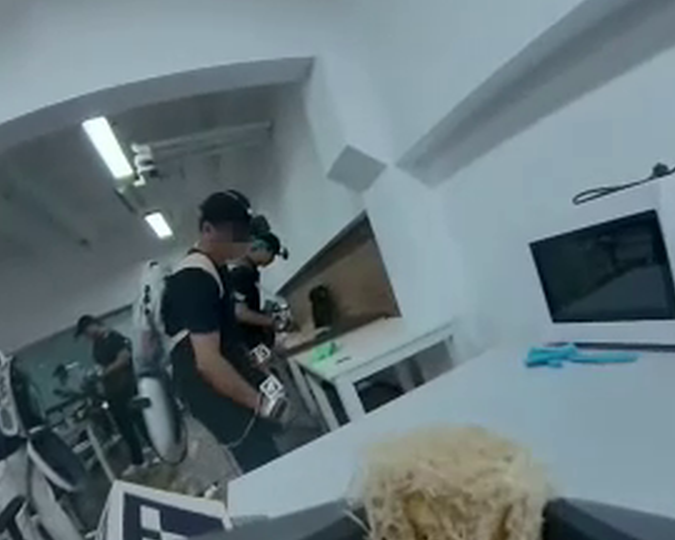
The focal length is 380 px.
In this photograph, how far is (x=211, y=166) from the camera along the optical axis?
4.684 metres

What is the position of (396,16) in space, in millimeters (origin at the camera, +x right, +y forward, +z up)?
(173, 1381, 1017)

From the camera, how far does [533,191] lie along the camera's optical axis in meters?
1.135

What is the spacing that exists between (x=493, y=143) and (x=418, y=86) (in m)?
0.372

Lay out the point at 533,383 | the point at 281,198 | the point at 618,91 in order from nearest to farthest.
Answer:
the point at 533,383 → the point at 618,91 → the point at 281,198

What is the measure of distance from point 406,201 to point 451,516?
5.440 feet

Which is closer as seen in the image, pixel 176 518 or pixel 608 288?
pixel 176 518

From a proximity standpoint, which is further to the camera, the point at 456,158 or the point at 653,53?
the point at 456,158

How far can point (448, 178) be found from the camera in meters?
1.570

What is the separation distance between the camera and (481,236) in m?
1.468

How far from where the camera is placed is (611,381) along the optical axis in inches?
15.90

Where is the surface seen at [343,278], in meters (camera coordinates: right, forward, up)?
(0.049, 3.211, -0.071)

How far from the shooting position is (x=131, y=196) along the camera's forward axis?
4.186 m

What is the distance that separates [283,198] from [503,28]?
3.118m

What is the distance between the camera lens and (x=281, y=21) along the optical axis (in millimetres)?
1726

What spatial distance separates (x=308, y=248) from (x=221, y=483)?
207.2 centimetres

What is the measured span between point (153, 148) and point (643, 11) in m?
3.542

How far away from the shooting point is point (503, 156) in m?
1.234

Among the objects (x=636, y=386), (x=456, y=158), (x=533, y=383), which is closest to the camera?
(x=636, y=386)

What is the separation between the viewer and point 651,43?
0.631 metres

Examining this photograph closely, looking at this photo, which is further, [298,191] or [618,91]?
[298,191]

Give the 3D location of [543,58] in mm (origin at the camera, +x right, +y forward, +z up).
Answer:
(550, 916, 639)

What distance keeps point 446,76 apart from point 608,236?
0.980 metres
